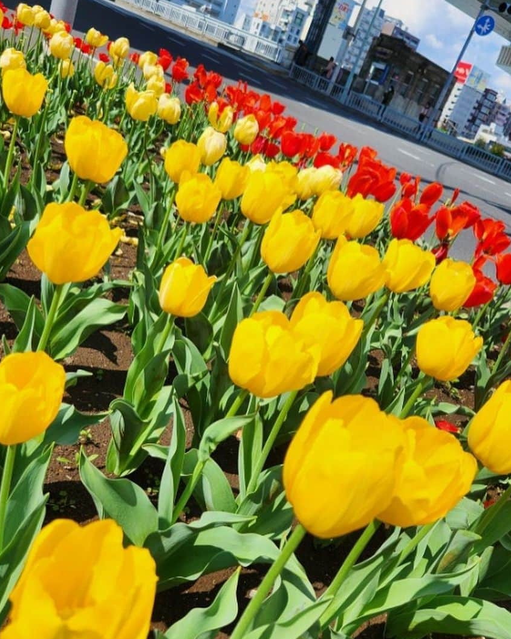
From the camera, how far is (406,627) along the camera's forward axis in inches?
56.5

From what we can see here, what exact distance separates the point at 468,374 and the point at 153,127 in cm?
258

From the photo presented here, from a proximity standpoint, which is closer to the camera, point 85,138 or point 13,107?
point 85,138

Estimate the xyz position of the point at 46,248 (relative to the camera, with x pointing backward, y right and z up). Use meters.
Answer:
(-1.16, -0.40, 0.14)

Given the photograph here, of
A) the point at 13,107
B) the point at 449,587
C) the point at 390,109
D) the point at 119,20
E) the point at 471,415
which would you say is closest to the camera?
the point at 449,587

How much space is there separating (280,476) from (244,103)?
3046mm

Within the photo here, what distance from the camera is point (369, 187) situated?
8.84 feet

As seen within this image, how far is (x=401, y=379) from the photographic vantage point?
2.37 meters

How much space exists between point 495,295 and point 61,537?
3.75 m

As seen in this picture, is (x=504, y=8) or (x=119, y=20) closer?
(x=119, y=20)

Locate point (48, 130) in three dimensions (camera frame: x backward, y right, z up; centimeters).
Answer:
(-348, -122, 112)

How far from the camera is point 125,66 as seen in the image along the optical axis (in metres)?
6.67

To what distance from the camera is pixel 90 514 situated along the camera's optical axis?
60.2 inches

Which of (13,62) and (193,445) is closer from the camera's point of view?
(193,445)

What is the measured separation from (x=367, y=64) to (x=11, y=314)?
5478 centimetres

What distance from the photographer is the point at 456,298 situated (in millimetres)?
1823

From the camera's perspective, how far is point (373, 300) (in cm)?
304

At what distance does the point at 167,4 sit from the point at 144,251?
37348 mm

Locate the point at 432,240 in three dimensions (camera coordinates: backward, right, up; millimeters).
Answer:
(-4612, 1395, 624)

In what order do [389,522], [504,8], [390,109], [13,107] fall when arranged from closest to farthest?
[389,522] → [13,107] → [504,8] → [390,109]

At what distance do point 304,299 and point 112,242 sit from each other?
0.40 meters

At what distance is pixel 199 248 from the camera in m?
2.53

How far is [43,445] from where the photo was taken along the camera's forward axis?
132 centimetres
